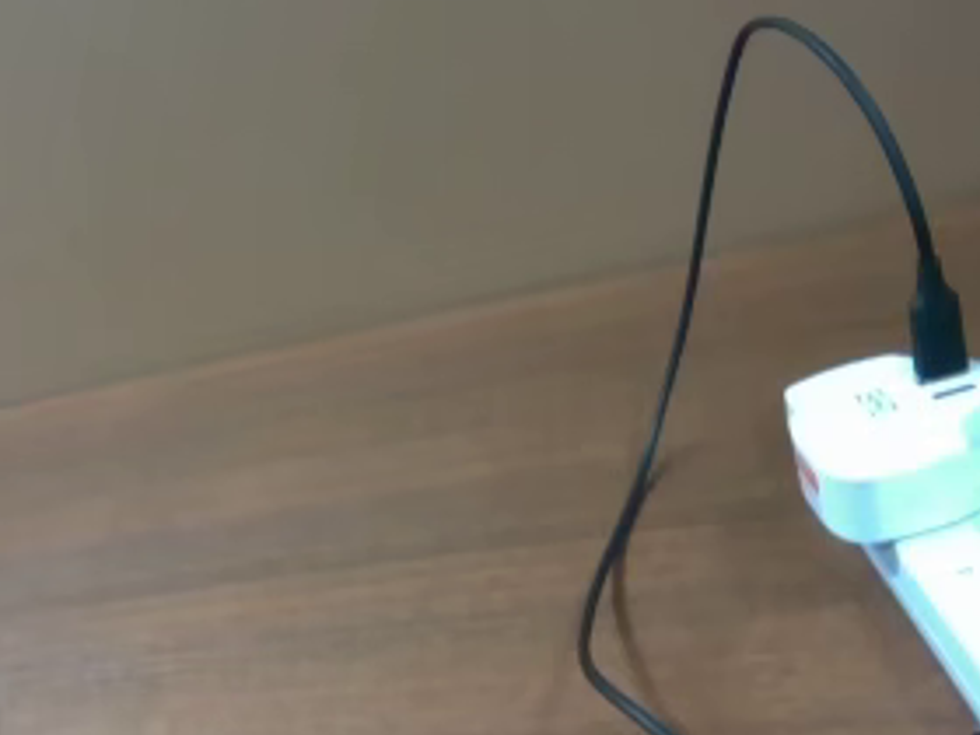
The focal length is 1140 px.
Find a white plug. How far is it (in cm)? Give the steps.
Pixel: (915, 453)
Edges: (896, 353), (948, 524)
Span in pixels = sqrt((948 - 896)**2 + (524 - 353)**2) = 179 px
Real span ~ 5.3 cm
Distance = focal length * real span / span in pixels = 1140 * 5.3 / 179 = 33.8 cm
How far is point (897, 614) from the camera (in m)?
0.34
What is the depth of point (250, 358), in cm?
68.9
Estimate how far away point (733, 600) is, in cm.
36.7
